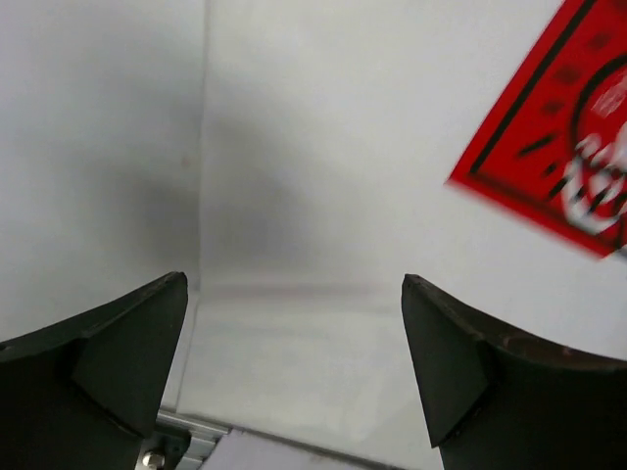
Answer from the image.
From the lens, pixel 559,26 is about 20.6 cm away.
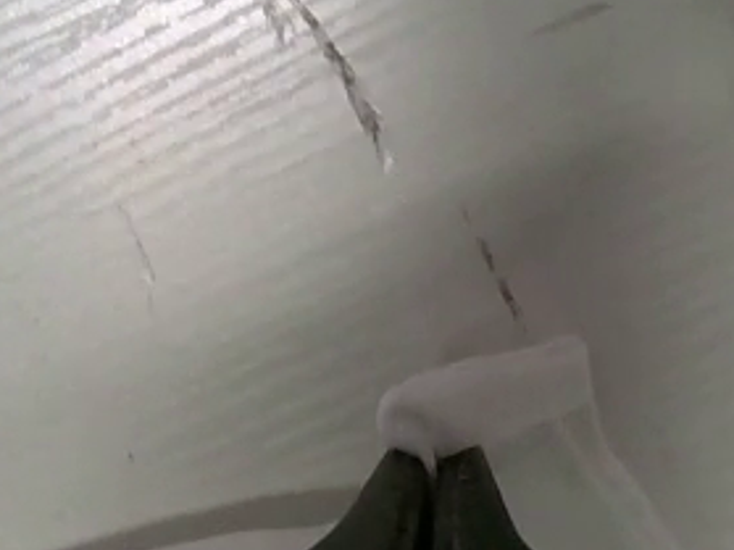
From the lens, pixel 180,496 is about 16.3 cm away.
